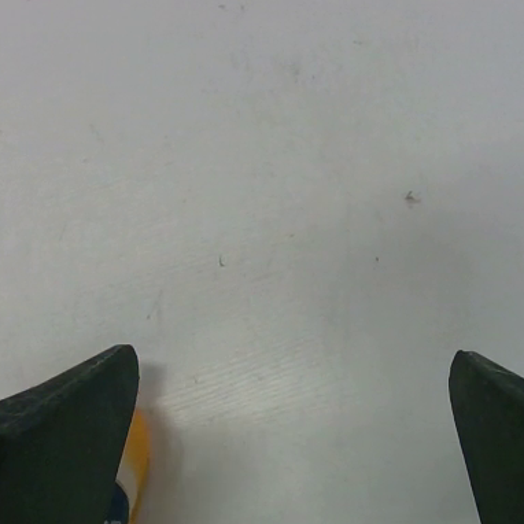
How far does the blue-labelled bottle at (129,513) sit to either side of the jaws (mm)?
102mm left
How far ahead of the fingertips, along the approach axis, is the blue-labelled bottle at (129,513) (mm)?
Around 26mm
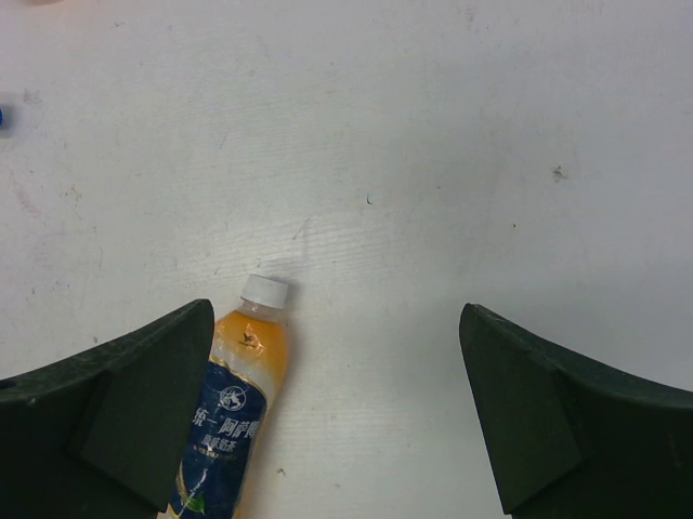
How far does the blue-labelled orange bottle at (234,411) sit to either side of the jaws (mm)?
70mm left
How far ahead of the fingertips, along the approach axis, is the blue-labelled orange bottle at (234,411) (mm)?
Around 23mm
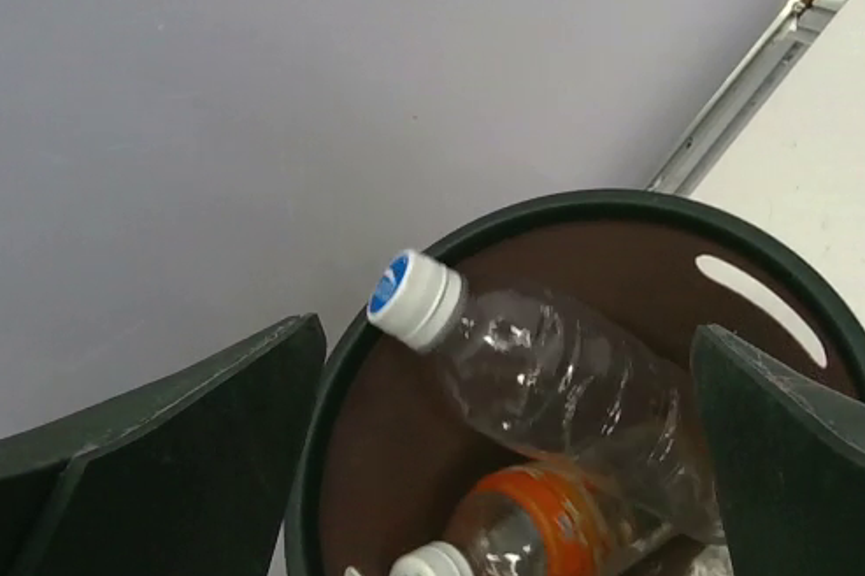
How far does the squat orange bottle at (532,540) sit to either side of the jaws (mm)?
7mm right
How far ahead of the fingertips, along the approach axis, is the round dark-brown bin at (565,202) (mm)?
Around 99mm
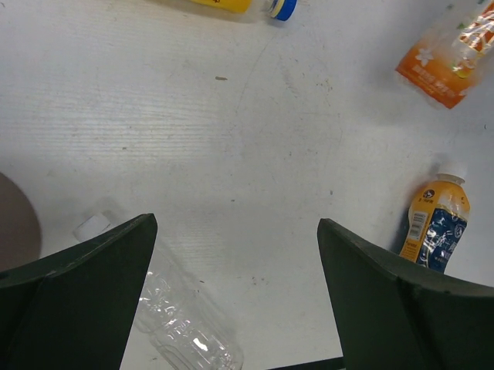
How far does the blue-labelled bottle at (434,224) sit to either side of the jaws (mm)?
226mm right
How far ahead of the fingertips, along the approach axis, is the blue-labelled bottle at (434,224) (mm)?
Around 113mm
